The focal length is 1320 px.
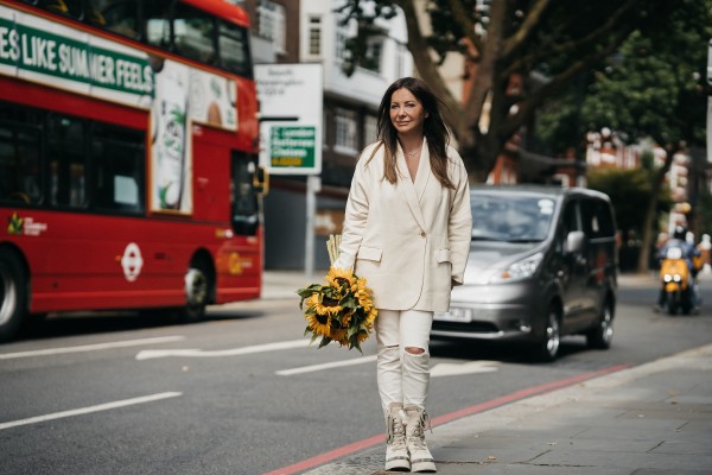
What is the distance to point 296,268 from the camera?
4541 centimetres

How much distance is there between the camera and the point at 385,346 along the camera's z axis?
6.32 metres

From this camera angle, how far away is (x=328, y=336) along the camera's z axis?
620 cm

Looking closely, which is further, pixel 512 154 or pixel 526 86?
pixel 512 154

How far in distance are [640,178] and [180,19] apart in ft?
147

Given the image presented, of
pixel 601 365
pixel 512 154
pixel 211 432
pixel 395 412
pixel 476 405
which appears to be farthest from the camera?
pixel 512 154

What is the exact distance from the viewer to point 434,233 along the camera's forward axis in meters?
6.31

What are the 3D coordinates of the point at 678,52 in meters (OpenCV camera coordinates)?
(10.81, -6.19, 44.19)

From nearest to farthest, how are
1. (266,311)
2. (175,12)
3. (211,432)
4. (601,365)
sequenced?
1. (211,432)
2. (601,365)
3. (175,12)
4. (266,311)

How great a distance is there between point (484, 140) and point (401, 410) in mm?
21047

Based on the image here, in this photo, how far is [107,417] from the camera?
8.91m

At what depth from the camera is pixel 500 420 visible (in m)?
8.62

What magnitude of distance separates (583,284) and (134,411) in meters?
7.10

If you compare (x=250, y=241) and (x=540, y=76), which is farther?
(x=540, y=76)

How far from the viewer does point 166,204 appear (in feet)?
58.0

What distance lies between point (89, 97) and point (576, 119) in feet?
112

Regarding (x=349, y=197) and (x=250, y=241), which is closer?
(x=349, y=197)

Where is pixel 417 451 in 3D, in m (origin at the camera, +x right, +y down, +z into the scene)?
(0.29, 1.02, 6.25)

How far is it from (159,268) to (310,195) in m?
12.3

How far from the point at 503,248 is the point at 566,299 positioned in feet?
3.29

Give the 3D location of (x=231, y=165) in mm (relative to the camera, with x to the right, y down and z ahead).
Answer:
(-1864, -1079, 19797)

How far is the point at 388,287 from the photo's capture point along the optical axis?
6.25 m

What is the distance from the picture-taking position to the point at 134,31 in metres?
16.8
